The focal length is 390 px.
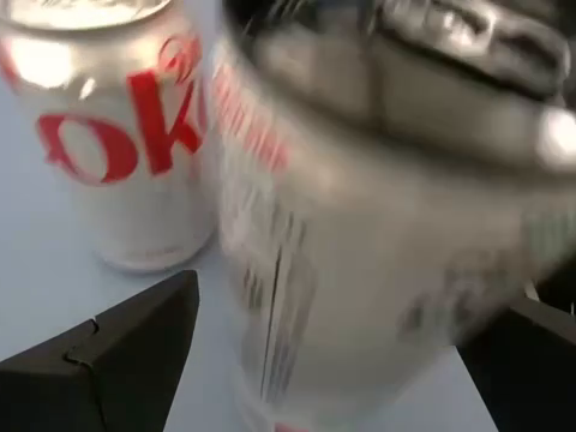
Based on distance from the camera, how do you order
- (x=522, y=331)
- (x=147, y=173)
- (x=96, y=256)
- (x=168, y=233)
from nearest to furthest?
(x=522, y=331) → (x=147, y=173) → (x=168, y=233) → (x=96, y=256)

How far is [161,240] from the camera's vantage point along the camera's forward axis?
172 mm

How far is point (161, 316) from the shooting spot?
8.1 cm

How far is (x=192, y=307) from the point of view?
100 mm

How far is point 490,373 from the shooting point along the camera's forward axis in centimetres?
8.5

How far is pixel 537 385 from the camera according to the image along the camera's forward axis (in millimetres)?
71

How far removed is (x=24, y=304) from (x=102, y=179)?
10.0 centimetres

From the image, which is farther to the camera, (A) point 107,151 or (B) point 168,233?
(B) point 168,233

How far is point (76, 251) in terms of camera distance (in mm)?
208

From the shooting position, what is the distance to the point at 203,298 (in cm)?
19.6

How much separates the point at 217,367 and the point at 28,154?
0.630ft

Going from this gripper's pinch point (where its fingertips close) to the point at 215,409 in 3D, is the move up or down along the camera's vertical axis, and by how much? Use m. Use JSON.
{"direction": "down", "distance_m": 0.063}

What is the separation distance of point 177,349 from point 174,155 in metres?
0.075

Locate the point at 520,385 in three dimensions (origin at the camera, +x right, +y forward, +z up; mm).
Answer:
(46, 76, -33)

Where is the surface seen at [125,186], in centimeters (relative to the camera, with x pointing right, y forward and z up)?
(-5.9, 14.1, 1.1)

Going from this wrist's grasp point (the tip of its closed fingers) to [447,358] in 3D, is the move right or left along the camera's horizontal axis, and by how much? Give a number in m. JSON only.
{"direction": "right", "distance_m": 0.068}

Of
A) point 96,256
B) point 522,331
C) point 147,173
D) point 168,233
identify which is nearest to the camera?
point 522,331

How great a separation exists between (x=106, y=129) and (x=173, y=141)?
0.024 metres

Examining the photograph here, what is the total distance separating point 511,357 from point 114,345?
76 millimetres

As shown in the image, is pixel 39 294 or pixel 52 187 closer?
pixel 39 294

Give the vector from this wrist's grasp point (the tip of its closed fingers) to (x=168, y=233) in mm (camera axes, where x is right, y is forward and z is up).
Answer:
(-62, 62, 12)

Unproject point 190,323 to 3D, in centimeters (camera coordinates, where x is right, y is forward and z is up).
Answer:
(-2.5, 9.9, -2.8)

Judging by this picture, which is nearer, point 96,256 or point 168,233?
point 168,233

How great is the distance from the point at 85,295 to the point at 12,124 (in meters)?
0.158

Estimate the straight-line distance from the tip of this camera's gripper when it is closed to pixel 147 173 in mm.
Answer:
76

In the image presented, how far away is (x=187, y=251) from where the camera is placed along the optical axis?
0.627ft

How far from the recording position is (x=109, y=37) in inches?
4.35
